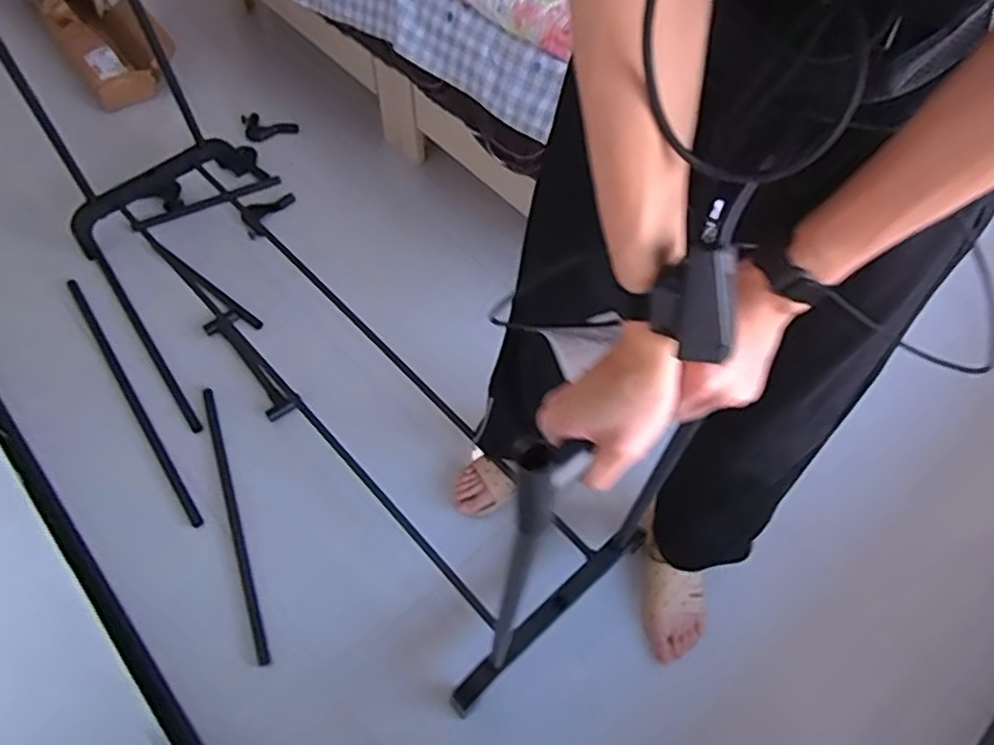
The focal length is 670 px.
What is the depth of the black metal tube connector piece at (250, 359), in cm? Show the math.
Edge pixels: (216, 315), (287, 412)
Physical span ≈ 26.0 cm
Span in pixels = √((287 - 216)² + (412 - 315)²) = 120 px
Depth = focal length × physical span / span in pixels = 670 × 26.0 / 120 = 145.2 cm
